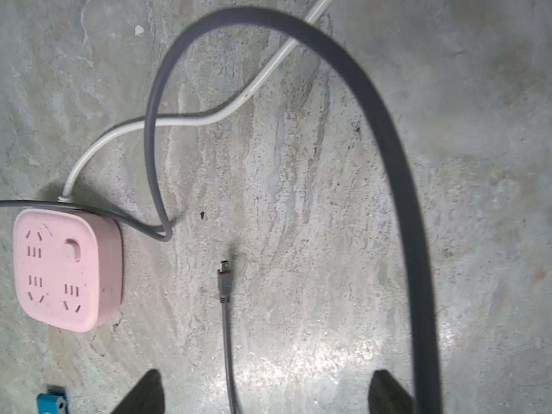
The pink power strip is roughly 104 millimeters across.
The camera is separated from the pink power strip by 262 millimeters.
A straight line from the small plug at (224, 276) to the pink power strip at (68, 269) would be 138 millimeters long.
